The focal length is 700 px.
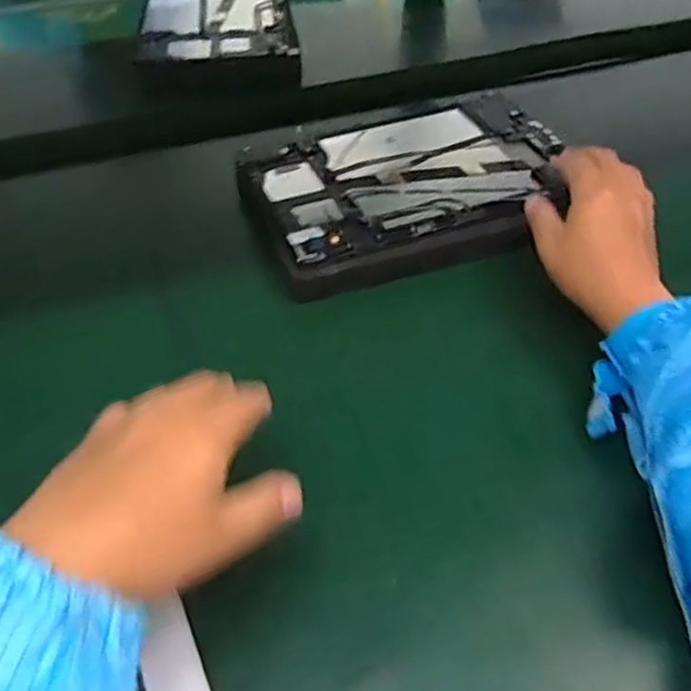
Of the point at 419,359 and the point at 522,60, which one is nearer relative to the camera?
the point at 419,359

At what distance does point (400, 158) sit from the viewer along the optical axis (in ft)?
1.755

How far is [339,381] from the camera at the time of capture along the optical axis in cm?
41.4

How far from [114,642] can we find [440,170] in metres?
0.414

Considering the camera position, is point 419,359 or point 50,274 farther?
point 50,274

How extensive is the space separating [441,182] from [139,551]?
1.226ft

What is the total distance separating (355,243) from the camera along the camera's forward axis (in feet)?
1.531

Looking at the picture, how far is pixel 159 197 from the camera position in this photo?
0.547 m

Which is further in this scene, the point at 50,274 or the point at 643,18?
the point at 643,18

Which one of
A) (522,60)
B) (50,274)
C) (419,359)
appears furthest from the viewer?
(522,60)

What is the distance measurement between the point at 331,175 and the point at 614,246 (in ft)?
0.706

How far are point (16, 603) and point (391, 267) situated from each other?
0.316 metres

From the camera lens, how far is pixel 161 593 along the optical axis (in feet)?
0.744

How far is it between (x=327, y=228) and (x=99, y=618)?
1.038 ft

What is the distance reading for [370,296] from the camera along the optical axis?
45.4 cm

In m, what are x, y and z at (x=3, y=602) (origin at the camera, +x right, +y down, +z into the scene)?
(-0.096, 0.072, 0.196)

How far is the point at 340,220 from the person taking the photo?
480 mm

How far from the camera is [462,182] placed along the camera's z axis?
20.33 inches

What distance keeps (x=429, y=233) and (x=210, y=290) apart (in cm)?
15.7

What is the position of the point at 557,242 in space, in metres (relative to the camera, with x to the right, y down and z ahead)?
(0.123, -0.060, 0.410)

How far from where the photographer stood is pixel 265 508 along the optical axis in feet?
0.905

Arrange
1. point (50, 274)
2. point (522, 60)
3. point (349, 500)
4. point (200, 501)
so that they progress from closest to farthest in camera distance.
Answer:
point (200, 501) → point (349, 500) → point (50, 274) → point (522, 60)

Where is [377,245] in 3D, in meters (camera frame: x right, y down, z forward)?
(0.021, -0.067, 0.466)
